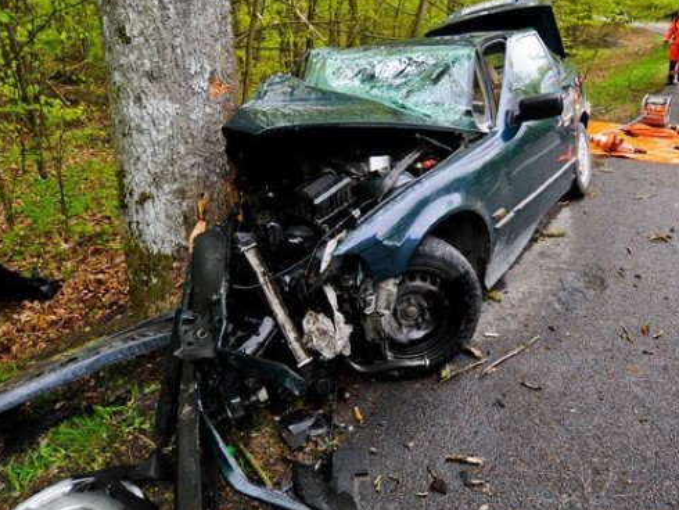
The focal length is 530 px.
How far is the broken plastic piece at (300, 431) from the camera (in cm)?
252.9
